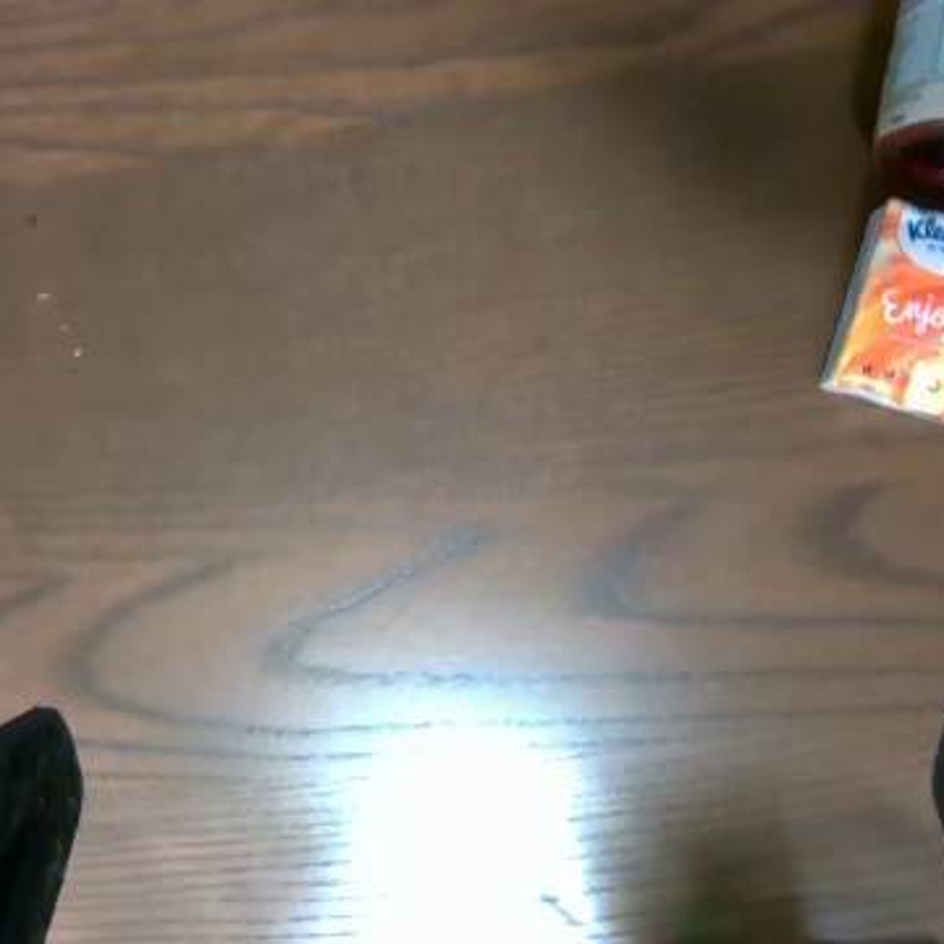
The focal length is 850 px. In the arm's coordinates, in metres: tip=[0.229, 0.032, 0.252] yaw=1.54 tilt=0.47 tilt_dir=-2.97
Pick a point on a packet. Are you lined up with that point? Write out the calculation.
Packet: pixel (932, 271)
Spot straight below the gripper: (559, 574)
Error right in the image ≈ 0.137 m
Error up in the image ≈ 0.115 m
Image right, in the arm's axes = (cos(yaw), sin(yaw)) = (cos(1.54), sin(1.54)) = (0.031, 1.000)
Image up, in the arm's axes = (-sin(yaw), cos(yaw)) = (-1.000, 0.031)
Move = error right * image right + error up * image up = 0.137 * (0.031, 1.000) + 0.115 * (-1.000, 0.031) = (-0.111, 0.141) m
Goal = tip + move = (0.229, 0.032) + (-0.111, 0.141) = (0.118, 0.173) m
Length of the move = sqrt((-0.111)^2 + 0.141^2) = 0.179 m
Lined up (within 0.02 m)? 0.179 >= 0.02, so no
